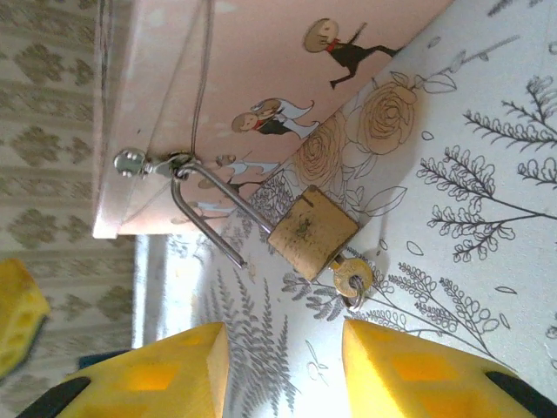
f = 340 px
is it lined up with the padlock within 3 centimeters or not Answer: Yes
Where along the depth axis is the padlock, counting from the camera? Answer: ~12.9 centimeters
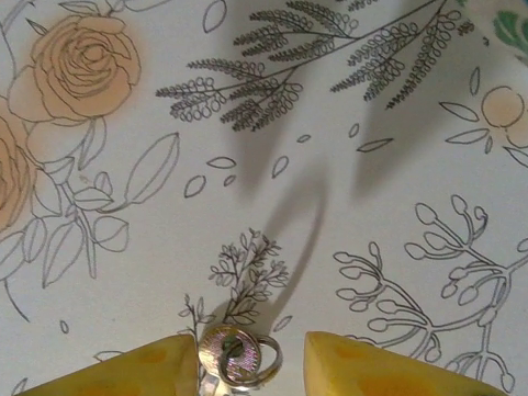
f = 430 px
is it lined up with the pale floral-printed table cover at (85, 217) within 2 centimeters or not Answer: No
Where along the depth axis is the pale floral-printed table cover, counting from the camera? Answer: ~10.6 centimeters
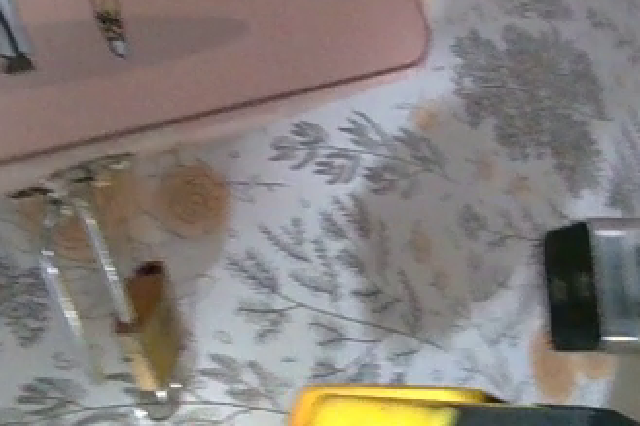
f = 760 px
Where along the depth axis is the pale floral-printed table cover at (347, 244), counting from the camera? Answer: ~31.1 centimeters
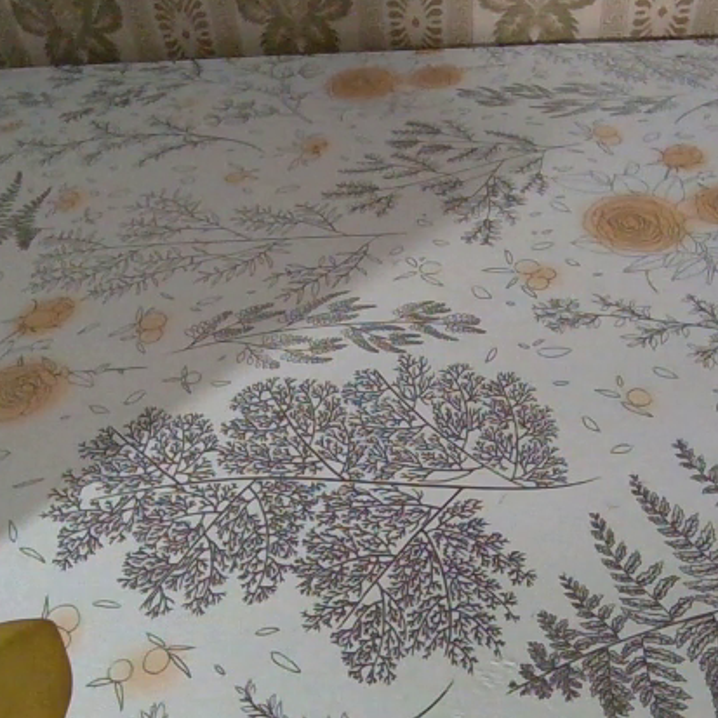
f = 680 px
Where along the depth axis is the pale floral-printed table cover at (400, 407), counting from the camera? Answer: ~22.0 centimeters
